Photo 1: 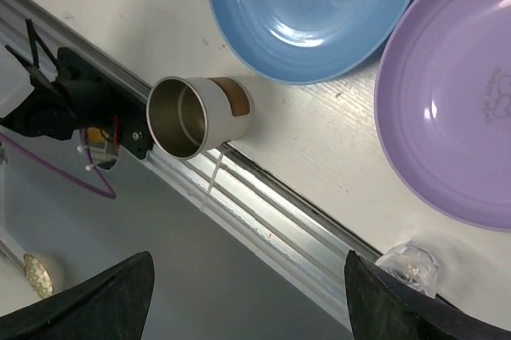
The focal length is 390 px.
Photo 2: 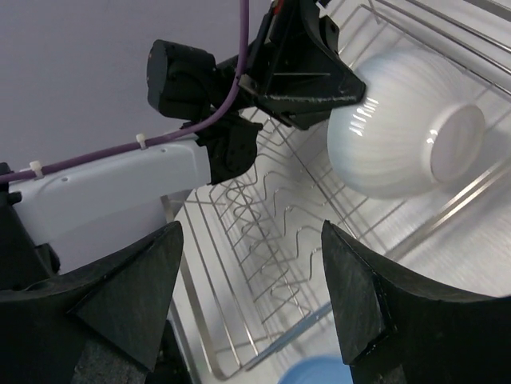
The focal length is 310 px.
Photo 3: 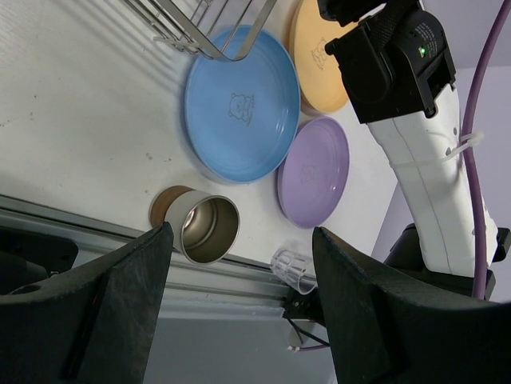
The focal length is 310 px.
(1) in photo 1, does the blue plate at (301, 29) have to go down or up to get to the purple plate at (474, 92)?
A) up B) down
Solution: B) down
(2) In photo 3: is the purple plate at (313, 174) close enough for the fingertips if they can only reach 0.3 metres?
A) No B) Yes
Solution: A) No
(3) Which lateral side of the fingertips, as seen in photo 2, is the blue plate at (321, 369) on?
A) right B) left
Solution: A) right
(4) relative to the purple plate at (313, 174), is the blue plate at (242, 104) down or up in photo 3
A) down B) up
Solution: B) up
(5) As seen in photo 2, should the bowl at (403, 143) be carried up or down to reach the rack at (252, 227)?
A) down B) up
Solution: A) down
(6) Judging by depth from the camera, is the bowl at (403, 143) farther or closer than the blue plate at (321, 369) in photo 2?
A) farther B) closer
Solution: B) closer
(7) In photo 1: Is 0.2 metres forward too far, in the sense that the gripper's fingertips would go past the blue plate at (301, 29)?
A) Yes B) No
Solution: B) No
